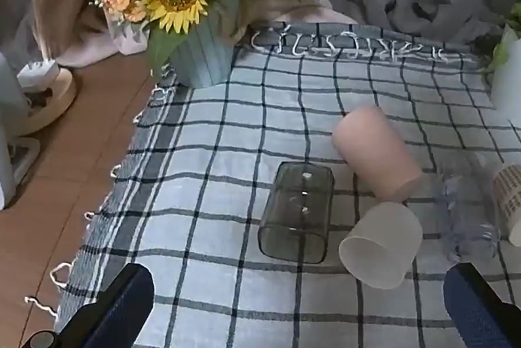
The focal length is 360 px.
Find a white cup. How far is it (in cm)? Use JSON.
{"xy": [377, 251], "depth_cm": 29.8}
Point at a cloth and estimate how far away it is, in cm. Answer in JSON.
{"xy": [249, 340], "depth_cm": 28.8}
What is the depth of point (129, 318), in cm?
8.6
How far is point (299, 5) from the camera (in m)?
0.63
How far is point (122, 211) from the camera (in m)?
0.38
